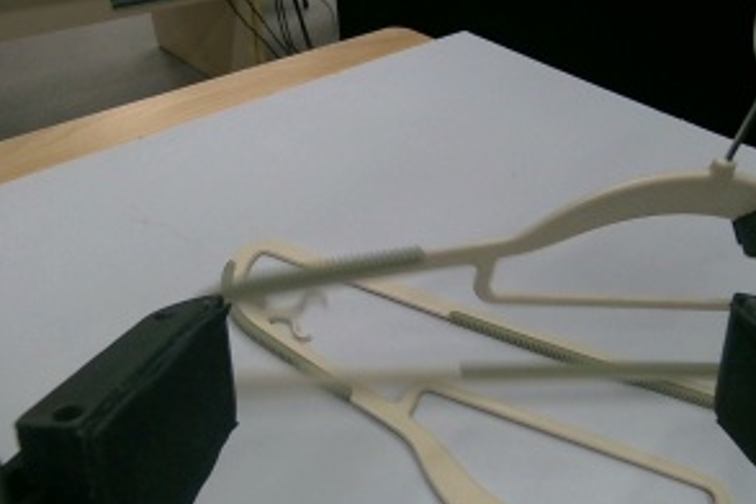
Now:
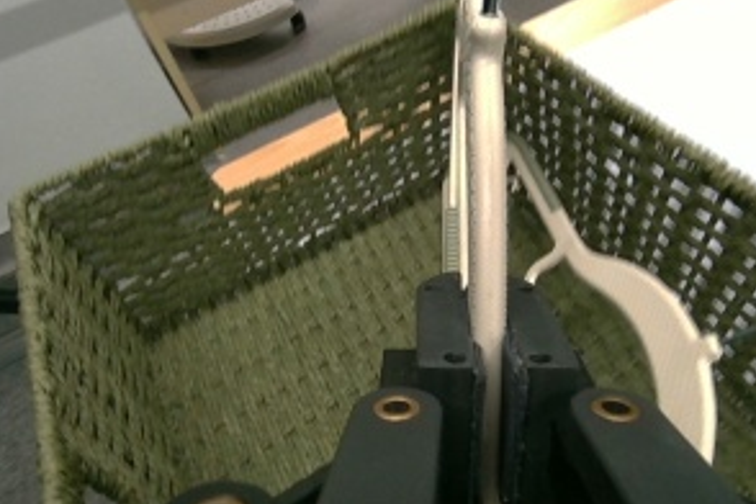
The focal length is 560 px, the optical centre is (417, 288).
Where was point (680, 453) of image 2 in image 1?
on the gripper
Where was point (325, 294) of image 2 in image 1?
out of view
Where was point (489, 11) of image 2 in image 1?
moved
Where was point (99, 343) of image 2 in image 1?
out of view
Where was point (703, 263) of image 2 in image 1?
out of view
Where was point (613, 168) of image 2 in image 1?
out of view
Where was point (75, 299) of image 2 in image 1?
out of view
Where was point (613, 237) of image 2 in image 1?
out of view
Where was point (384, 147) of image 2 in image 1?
out of view
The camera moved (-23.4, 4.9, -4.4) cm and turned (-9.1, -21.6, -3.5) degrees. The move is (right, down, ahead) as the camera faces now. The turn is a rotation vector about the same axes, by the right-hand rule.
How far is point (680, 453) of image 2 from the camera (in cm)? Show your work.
In image 1: it moves with the camera, so can't triangulate
Estimated depth: about 6.4 cm
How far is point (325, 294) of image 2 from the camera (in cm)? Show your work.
In image 1: out of view, so can't triangulate
Estimated depth: about 34.5 cm
